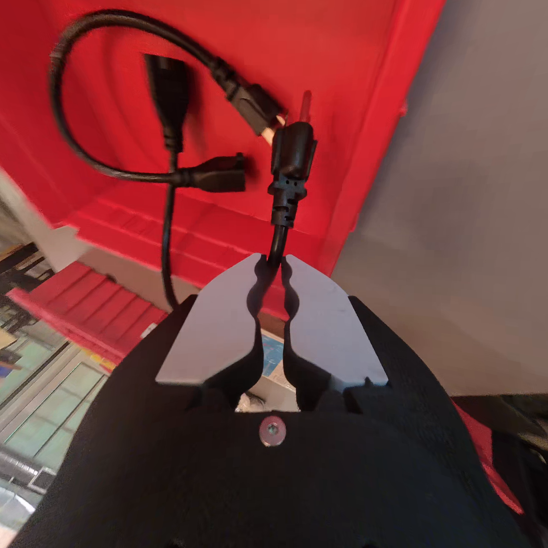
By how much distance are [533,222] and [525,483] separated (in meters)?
1.440

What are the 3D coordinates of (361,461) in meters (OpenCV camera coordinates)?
(0.017, 0.037, 0.045)

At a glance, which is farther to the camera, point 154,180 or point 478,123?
point 154,180

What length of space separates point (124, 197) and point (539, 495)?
70.99 inches

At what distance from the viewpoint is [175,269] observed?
0.220m

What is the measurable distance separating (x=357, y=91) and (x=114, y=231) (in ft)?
0.826

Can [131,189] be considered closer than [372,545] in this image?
No

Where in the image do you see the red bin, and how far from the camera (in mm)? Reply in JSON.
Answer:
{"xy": [296, 44], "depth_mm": 145}

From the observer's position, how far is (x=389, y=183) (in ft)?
0.607

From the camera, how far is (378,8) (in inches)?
4.84

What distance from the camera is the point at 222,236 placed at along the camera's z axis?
0.241 meters

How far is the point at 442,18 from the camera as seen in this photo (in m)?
0.119

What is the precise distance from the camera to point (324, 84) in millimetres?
154

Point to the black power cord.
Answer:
[278,243]

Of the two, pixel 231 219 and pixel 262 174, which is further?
pixel 231 219

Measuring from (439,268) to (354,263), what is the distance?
0.078 metres

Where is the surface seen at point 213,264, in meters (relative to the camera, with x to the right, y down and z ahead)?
(-0.059, -0.010, 0.223)

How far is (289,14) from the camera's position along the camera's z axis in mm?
137

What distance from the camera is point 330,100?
16.0 cm
